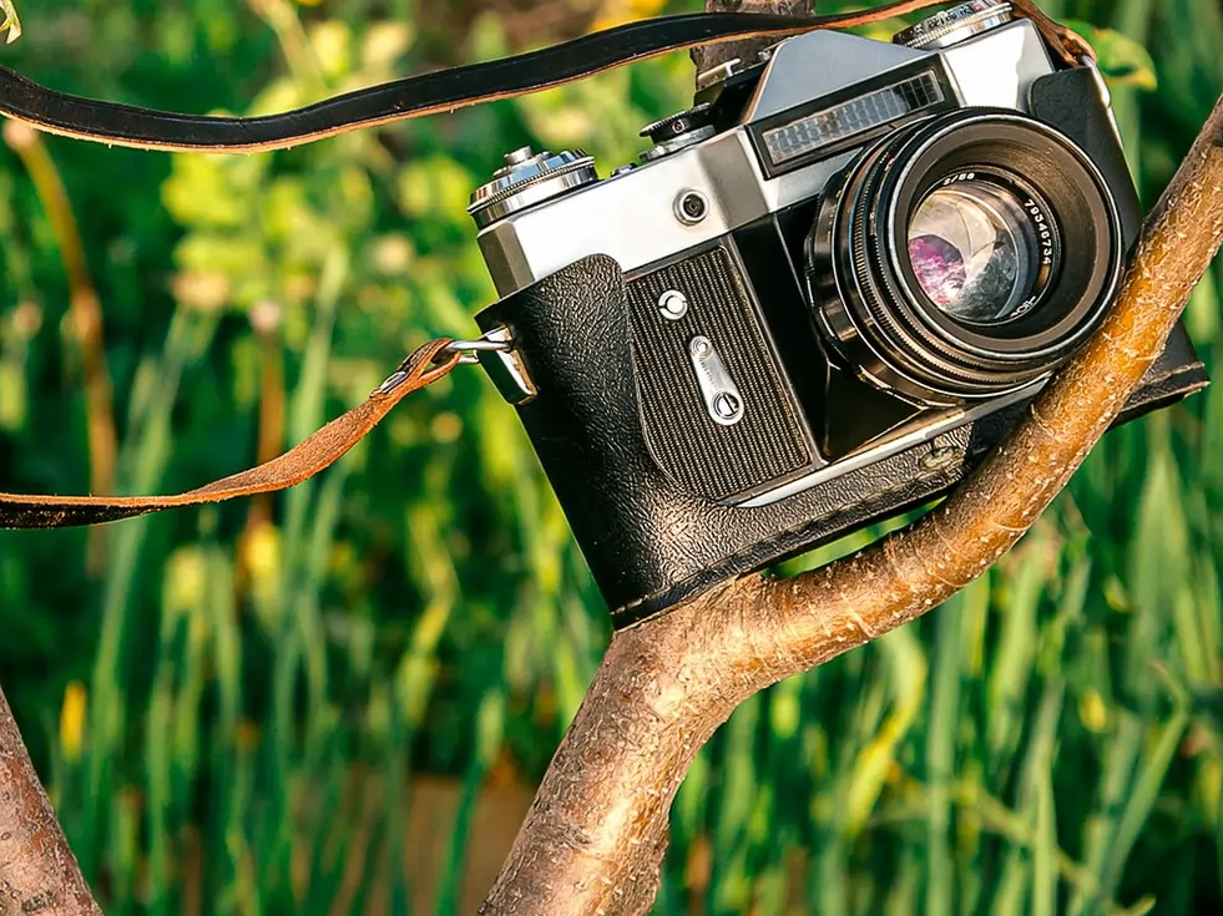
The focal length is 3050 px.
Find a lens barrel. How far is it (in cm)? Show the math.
Location: (964, 256)
Edges: (822, 325), (1102, 190)
Size in pixels = sqrt((1102 - 822)^2 + (325 - 190)^2) = 311 px
Physical size: about 6.4 cm
Distance = focal length * physical size / size in pixels = 3050 * 6.4 / 311 = 62.8 cm
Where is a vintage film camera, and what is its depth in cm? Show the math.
Location: (810, 297)
Edges: (537, 448), (1112, 125)
Size in pixels = sqrt((1112 - 537)^2 + (448 - 125)^2) = 660 px
Physical size: about 14.2 cm
Distance = focal length * physical size / size in pixels = 3050 * 14.2 / 660 = 65.6 cm
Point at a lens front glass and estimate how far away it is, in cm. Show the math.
Location: (978, 249)
Edges: (946, 182), (1009, 318)
Size in pixels = sqrt((1009 - 946)^2 + (318 - 182)^2) = 150 px
Physical size: about 3.2 cm
Distance = focal length * physical size / size in pixels = 3050 * 3.2 / 150 = 65.1 cm
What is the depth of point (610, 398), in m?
0.659
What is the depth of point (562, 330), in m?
0.654
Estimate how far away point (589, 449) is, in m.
0.660
